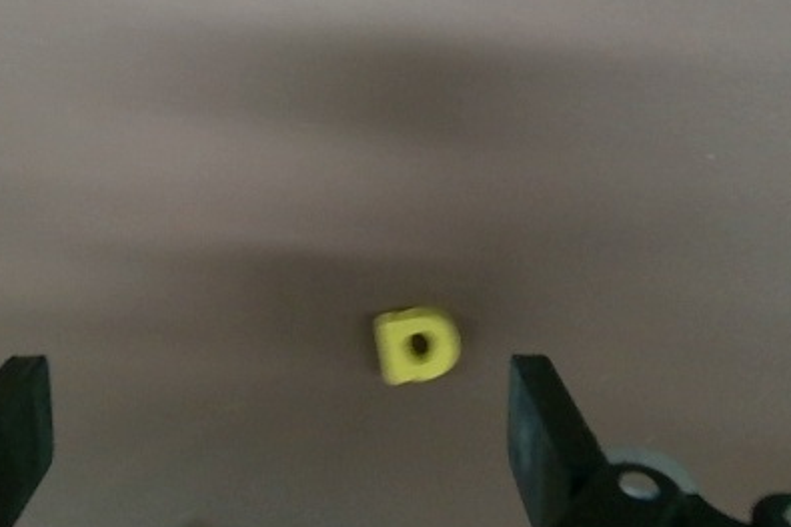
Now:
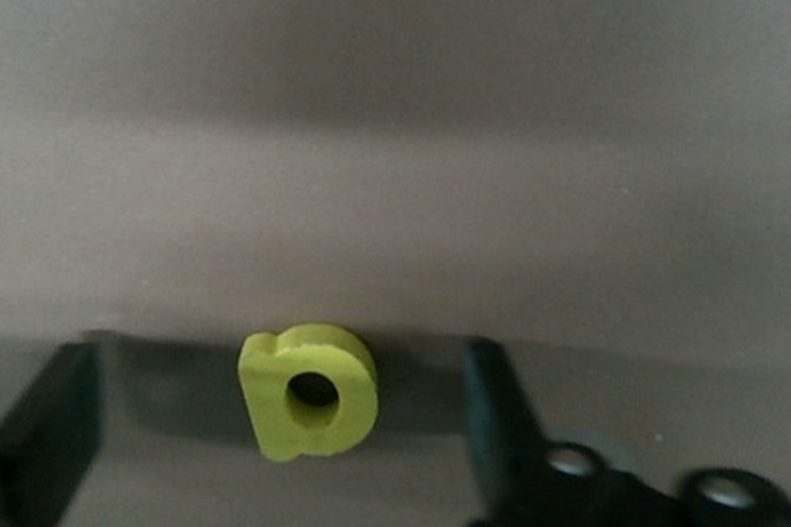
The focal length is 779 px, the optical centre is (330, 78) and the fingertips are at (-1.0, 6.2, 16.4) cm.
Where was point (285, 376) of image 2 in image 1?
[403, 335]
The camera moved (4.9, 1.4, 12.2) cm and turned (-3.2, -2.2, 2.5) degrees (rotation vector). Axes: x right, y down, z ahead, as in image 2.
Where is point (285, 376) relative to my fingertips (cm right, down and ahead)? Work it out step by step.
Same point in image 1: (403, 335)
Lens distortion: small
Corrected for the turn = (403, 335) rotated by (3.2, 2.2, -2.5) degrees = (442, 285)
Disparity in x = 442 - 285 = 157 px
Pixels from centre = 442 - 330 = 112 px
Depth = (focal length * move right - pixels from centre * move ahead) / disparity = (779 * 4.9 - 112 * 12.2) / 157 = (3817.1 - 1366.4) / 157 = 2450.7 / 157 = 15.6 cm
Right of the camera = (x - centre x) * depth / focal length = (285 - 330) * 15.6 / 779 = -0.9 cm
Down from the camera = (y - centre y) * depth / focal length = (376 - 78) * 15.6 / 779 = 6.0 cm
Offset = (right, down, depth) - fingertips = (-0.9, 6.0, 15.6) - (-1.0, 6.2, 16.4) = (0.1, -0.2, -0.8) cm
Is that point where the fingertips would close? yes
